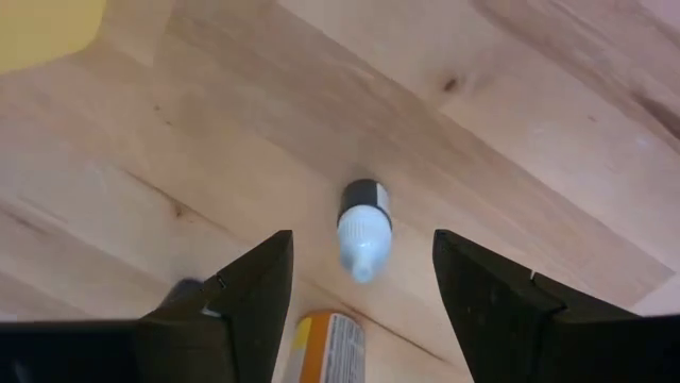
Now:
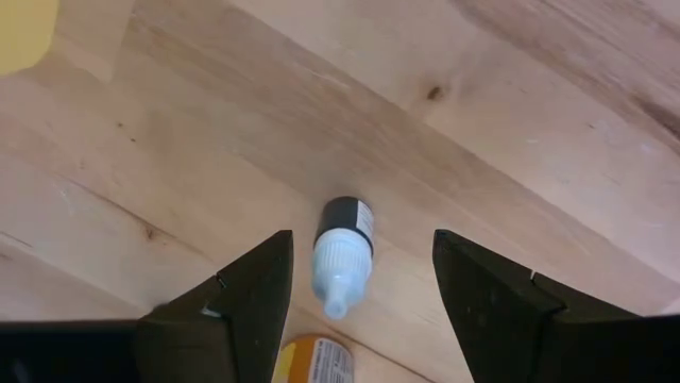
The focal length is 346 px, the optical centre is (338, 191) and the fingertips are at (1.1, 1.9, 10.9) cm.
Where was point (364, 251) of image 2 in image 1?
[385, 226]
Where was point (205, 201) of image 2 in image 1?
[232, 181]
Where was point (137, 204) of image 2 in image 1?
[167, 183]
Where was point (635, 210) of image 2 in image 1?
[633, 198]
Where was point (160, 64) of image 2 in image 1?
[200, 52]
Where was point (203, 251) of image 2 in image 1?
[228, 228]
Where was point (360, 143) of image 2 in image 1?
[380, 129]
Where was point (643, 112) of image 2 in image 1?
[641, 107]
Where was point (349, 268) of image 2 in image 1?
[373, 239]
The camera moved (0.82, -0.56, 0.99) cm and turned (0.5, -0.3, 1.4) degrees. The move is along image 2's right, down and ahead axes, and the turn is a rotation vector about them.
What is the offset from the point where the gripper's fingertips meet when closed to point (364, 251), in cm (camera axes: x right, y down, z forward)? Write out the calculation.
Same point in image 1: (385, 226)
Lens distortion: small
Without the rotation = (385, 226) rotated by (-0.5, 0.3, -1.4) degrees = (388, 228)
Disparity in x = 388 − 364 = 24 px
Pixels from centre = 388 − 338 = 50 px
Depth = (focal length × move right − pixels from centre × move ahead) ÷ disparity = (346 × 0.82 − 50 × 0.99) ÷ 24 = (283.72 − 49.5) ÷ 24 = 234.22 ÷ 24 = 9.8 cm
Right of the camera = (x − centre x) × depth ÷ focal length = (364 − 338) × 9.8 ÷ 346 = 0.7 cm
Down from the camera = (y − centre y) × depth ÷ focal length = (251 − 191) × 9.8 ÷ 346 = 1.7 cm
Offset = (right, down, depth) − fingertips = (0.7, 1.7, 9.8) − (1.1, 1.9, 10.9) = (-0.4, -0.2, -1.1) cm
Between the fingers? yes
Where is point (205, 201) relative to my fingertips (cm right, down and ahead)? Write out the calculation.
Same point in image 1: (232, 181)
Lens distortion: small
Without the rotation = (232, 181) rotated by (-0.5, 0.3, -1.4) degrees = (234, 187)
Disparity in x = 234 − 205 = 29 px
Pixels from centre = 234 − 338 = -104 px
Depth = (focal length × move right − pixels from centre × move ahead) ÷ disparity = (346 × 0.82 − (-104) × 0.99) ÷ 29 = (283.72 − (-102.96)) ÷ 29 = 386.68 ÷ 29 = 13.3 cm
Right of the camera = (x − centre x) × depth ÷ focal length = (205 − 338) × 13.3 ÷ 346 = -5.1 cm
Down from the camera = (y − centre y) × depth ÷ focal length = (201 − 191) × 13.3 ÷ 346 = 0.4 cm
Offset = (right, down, depth) − fingertips = (-5.1, 0.4, 13.3) − (1.1, 1.9, 10.9) = (-6.2, -1.5, 2.4) cm
Between the fingers? no
